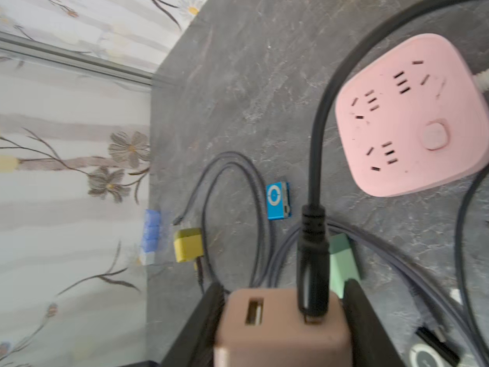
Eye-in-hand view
**Wider than 1 in? I mean the yellow box at column 187, row 244. Answer yes or no.**
Yes.

**What's the as-the-crow-flies distance from the yellow box at column 187, row 244 to the tan charger at column 275, row 353? Report lengths in inches.**
16.0

**What distance separates the tan charger at column 275, row 353 from the camera? Report lengths in inches.**
2.6

